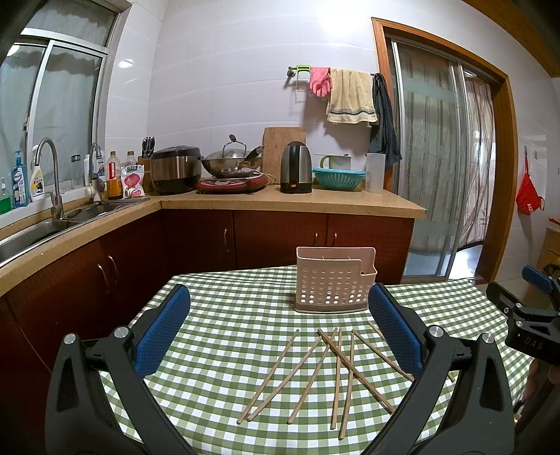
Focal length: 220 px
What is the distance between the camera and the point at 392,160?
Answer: About 111.5cm
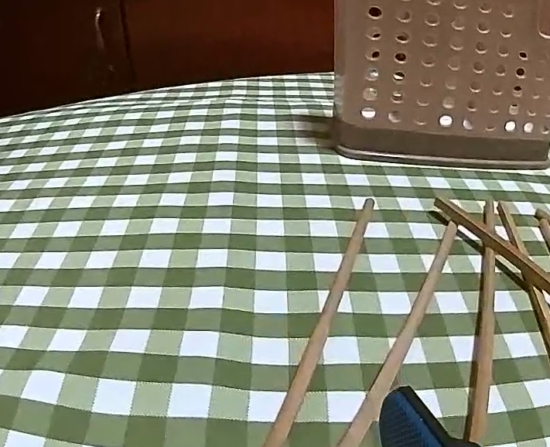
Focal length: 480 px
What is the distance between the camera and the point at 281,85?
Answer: About 49.9cm
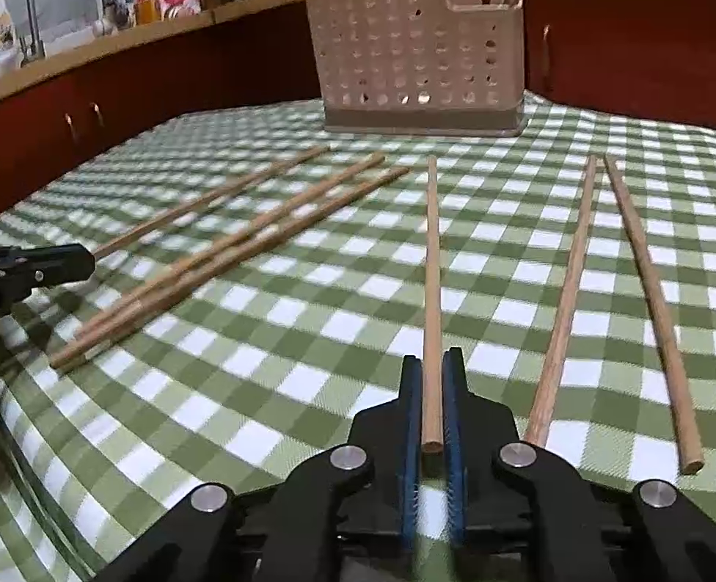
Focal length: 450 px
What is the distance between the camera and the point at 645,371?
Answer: About 12.2cm
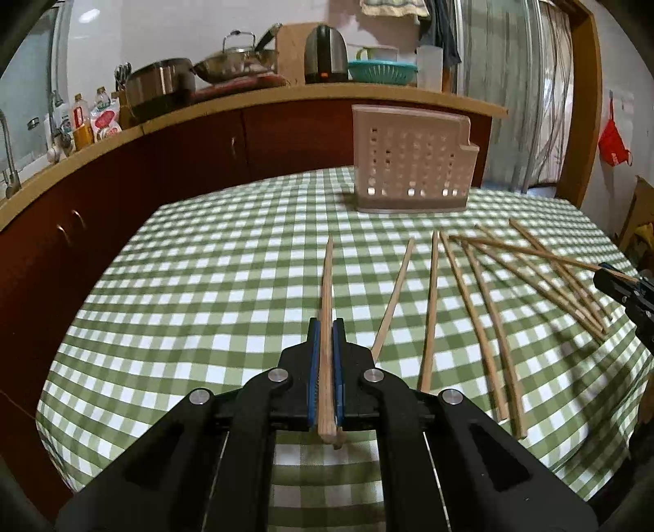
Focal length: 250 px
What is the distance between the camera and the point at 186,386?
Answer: About 15.2cm
